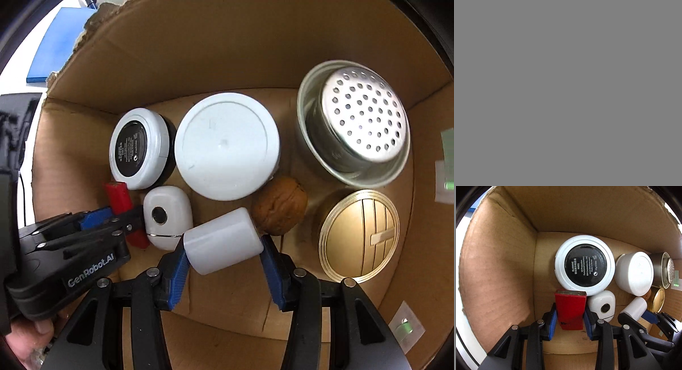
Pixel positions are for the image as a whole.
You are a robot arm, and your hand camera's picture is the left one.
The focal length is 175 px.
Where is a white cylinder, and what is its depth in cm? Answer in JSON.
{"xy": [223, 245], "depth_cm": 9.1}
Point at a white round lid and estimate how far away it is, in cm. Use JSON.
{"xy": [227, 145], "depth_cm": 8.2}
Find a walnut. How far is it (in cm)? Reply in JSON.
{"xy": [279, 205], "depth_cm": 9.1}
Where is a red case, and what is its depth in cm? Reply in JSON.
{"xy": [122, 199], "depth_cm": 12.4}
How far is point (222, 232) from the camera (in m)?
0.091
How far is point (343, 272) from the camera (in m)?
0.078
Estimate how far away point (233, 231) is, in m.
0.089
